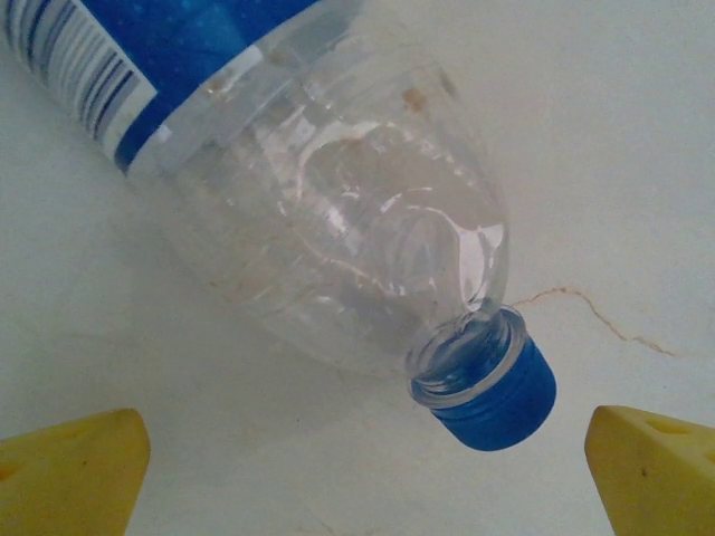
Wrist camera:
Question: The blue cap near x=497, y=395, relative to the gripper: left side or right side?
(A) left
(B) right
Answer: B

